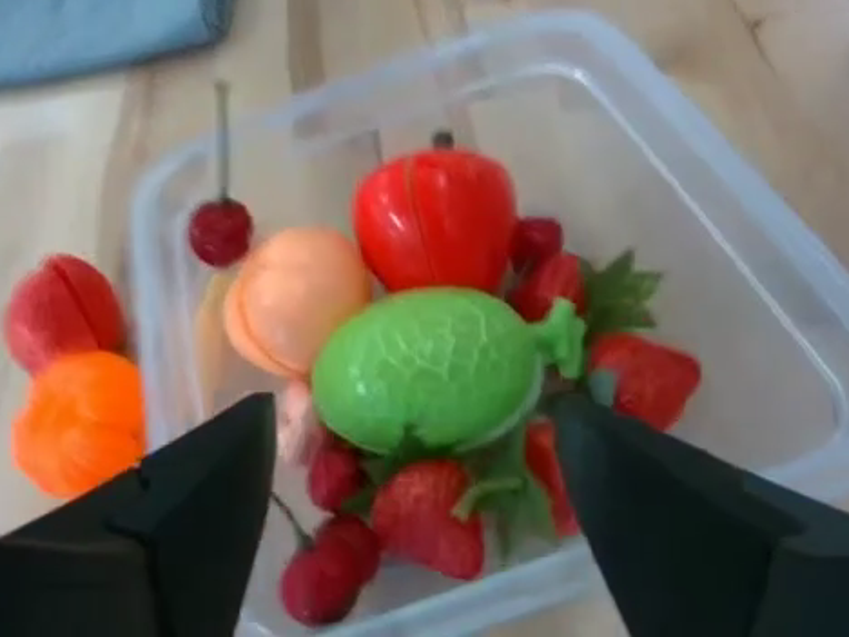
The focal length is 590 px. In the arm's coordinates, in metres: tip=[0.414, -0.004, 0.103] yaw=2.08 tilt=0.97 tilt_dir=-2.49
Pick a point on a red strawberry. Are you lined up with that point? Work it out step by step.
Red strawberry: at (434, 538)
Spot straight below the gripper: (447, 511)
Offset right in the picture ≈ -0.005 m
Offset up in the picture ≈ -0.006 m
Picture right, in the arm's axes = (cos(yaw), sin(yaw)) = (cos(2.08), sin(2.08)) = (-0.487, 0.873)
Picture up, in the arm's axes = (-sin(yaw), cos(yaw)) = (-0.873, -0.487)
Move = offset right · picture right + offset up · picture up = -0.005 · (-0.487, 0.873) + (-0.006) · (-0.873, -0.487) = (0.008, -0.001) m
New position = tip + move = (0.414, -0.004) + (0.008, -0.001) = (0.422, -0.005) m
Length of the move = √(0.008² + (-0.001)²) = 0.008 m
Lined up (within 0.02 m)? 0.008 < 0.02, so yes
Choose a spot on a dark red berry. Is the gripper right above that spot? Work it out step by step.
Dark red berry: at (220, 222)
Spot straight below the gripper: (447, 511)
Offset right in the picture ≈ -0.068 m
Offset up in the picture ≈ 0.093 m
Picture right, in the arm's axes = (cos(yaw), sin(yaw)) = (cos(2.08), sin(2.08)) = (-0.487, 0.873)
Picture up, in the arm's axes = (-sin(yaw), cos(yaw)) = (-0.873, -0.487)
Move = offset right · picture right + offset up · picture up = -0.068 · (-0.487, 0.873) + 0.093 · (-0.873, -0.487) = (-0.048, -0.105) m
New position = tip + move = (0.414, -0.004) + (-0.048, -0.105) = (0.366, -0.109) m
Length of the move = √((-0.048)² + (-0.105)²) = 0.115 m
Lined up (within 0.02 m)? 0.115 ≥ 0.02, so no
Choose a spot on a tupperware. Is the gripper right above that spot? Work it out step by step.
Tupperware: at (550, 93)
Spot straight below the gripper: (447, 511)
Offset right in the picture ≈ 0.062 m
Offset up in the picture ≈ 0.195 m
Picture right, in the arm's axes = (cos(yaw), sin(yaw)) = (cos(2.08), sin(2.08)) = (-0.487, 0.873)
Picture up, in the arm's axes = (-sin(yaw), cos(yaw)) = (-0.873, -0.487)
Move = offset right · picture right + offset up · picture up = 0.062 · (-0.487, 0.873) + 0.195 · (-0.873, -0.487) = (-0.200, -0.041) m
New position = tip + move = (0.414, -0.004) + (-0.200, -0.041) = (0.214, -0.045) m
Length of the move = √((-0.200)² + (-0.041)²) = 0.204 m
Lined up (within 0.02 m)? 0.204 ≥ 0.02, so no
